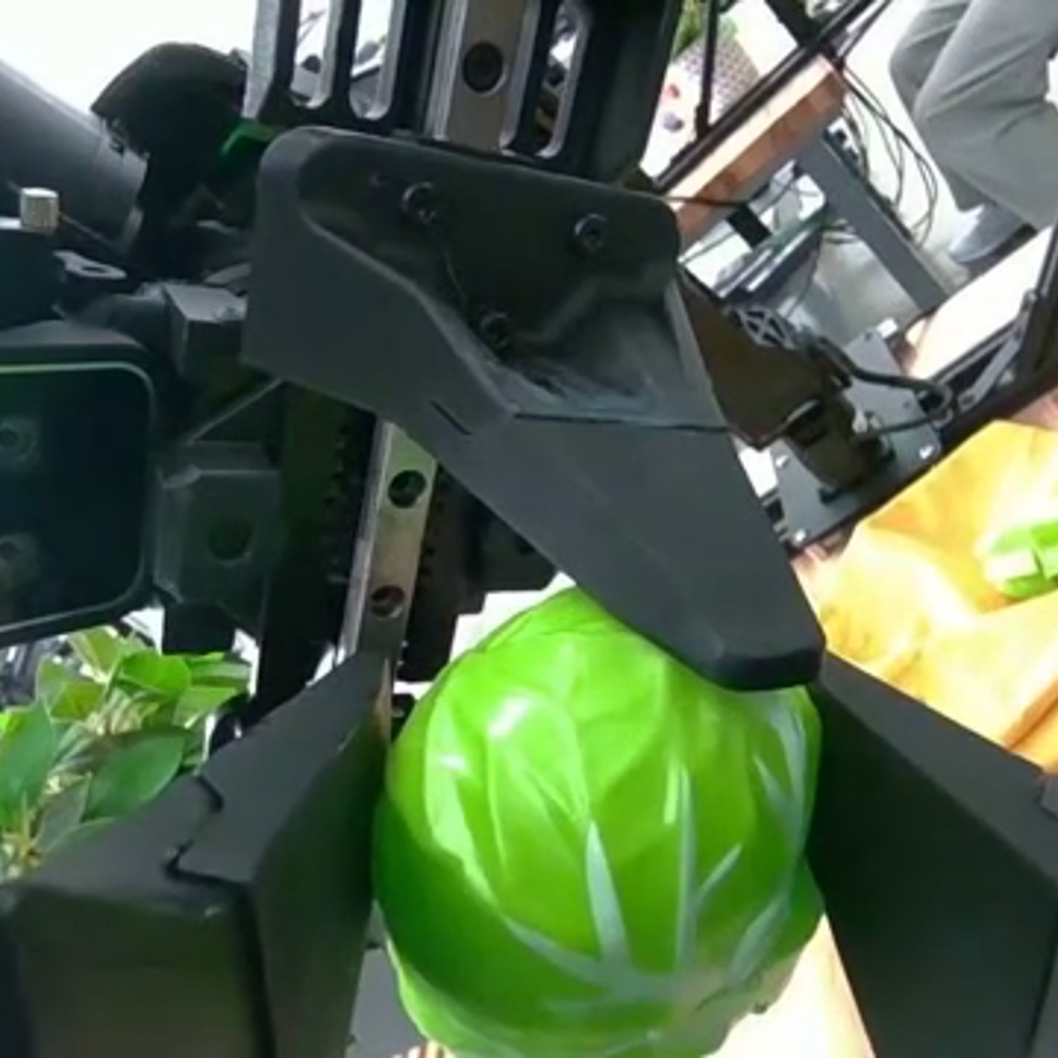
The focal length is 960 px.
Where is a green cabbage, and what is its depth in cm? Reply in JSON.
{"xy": [601, 809], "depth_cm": 8.0}
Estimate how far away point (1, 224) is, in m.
0.133
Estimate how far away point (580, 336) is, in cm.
12.7
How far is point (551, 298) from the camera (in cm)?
12.8
